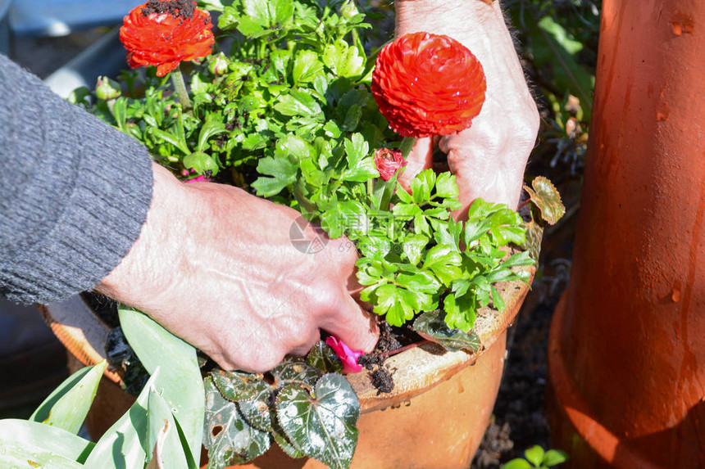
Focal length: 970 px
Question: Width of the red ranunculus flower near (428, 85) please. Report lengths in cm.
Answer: ~7.5 centimeters

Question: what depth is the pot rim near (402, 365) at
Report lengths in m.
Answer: ~0.712 meters

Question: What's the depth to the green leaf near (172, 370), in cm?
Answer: ~66.8 centimeters

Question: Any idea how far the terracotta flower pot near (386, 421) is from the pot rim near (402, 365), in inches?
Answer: ~1.9 inches

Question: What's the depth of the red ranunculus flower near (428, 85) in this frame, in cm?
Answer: ~62.8 centimeters

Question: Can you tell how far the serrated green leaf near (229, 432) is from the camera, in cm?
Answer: ~68.8 centimeters

